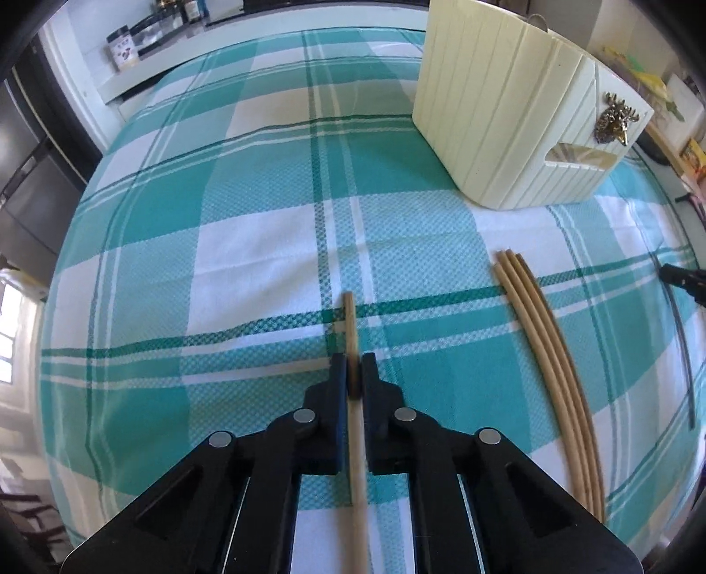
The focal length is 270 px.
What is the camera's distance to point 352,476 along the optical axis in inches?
4.14

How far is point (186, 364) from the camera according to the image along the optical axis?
12.3 centimetres

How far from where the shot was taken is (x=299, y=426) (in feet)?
0.239

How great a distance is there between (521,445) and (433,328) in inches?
3.33

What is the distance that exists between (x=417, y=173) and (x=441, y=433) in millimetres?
162

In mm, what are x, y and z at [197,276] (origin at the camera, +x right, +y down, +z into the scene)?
(-90, -9, 142)

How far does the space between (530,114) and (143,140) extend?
35.9cm

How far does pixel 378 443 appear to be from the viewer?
71 millimetres

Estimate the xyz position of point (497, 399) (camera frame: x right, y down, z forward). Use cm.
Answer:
(7.5, 5.5, 11.8)

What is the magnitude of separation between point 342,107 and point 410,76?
0.386 feet

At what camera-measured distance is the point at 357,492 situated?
102 millimetres

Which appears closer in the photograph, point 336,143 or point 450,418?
point 450,418

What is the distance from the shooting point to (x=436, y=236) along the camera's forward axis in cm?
15.2

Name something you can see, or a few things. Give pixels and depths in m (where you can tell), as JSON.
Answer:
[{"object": "teal-checked tabletop", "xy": [246, 246], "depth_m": 0.149}, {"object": "cream holder", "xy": [499, 132], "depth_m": 0.112}, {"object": "jar label", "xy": [125, 53]}, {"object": "wooden chopstick", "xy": [350, 318], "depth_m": 0.131}]

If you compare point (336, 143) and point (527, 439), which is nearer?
point (527, 439)

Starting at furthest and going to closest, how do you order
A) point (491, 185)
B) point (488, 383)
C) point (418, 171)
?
point (418, 171) > point (491, 185) > point (488, 383)

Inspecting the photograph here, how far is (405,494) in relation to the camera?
10.1cm

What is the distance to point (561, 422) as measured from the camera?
0.107 m
